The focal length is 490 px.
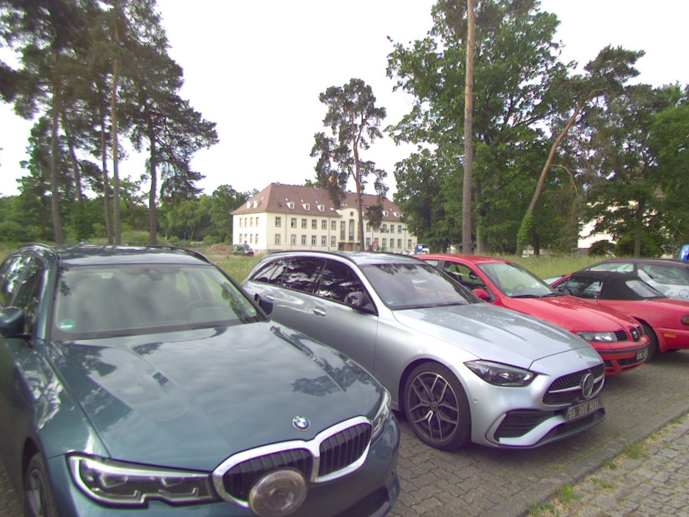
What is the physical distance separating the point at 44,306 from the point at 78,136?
2074 inches

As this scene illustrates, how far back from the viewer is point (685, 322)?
6655 millimetres

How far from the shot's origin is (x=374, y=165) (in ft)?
195

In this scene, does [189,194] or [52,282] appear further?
[189,194]

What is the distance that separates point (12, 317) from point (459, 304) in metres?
3.62

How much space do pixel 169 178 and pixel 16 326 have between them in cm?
4837

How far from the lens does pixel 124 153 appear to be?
46.1 m

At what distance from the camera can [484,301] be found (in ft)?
17.2

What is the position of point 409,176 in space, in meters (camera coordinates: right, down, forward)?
(10.02, -12.18, 74.57)

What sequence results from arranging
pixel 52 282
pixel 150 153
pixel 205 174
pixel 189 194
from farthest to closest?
pixel 205 174 → pixel 189 194 → pixel 150 153 → pixel 52 282

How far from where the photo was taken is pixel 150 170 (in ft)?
138

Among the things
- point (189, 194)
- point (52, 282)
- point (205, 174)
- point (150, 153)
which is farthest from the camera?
point (205, 174)

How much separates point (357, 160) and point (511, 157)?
60.7 feet

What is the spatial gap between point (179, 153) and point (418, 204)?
38306 millimetres

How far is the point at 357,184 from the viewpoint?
5830cm

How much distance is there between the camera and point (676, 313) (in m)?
6.69

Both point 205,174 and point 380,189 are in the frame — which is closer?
point 205,174

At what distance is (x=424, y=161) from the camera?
249ft

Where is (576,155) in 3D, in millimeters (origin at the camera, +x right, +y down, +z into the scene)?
(22179, -9532, 46226)

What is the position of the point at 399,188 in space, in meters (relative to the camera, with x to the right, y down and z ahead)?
(9.00, -10.87, 78.57)

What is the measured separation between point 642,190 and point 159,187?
48.4 metres

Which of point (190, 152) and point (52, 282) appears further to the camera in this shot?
point (190, 152)

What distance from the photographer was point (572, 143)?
151 ft
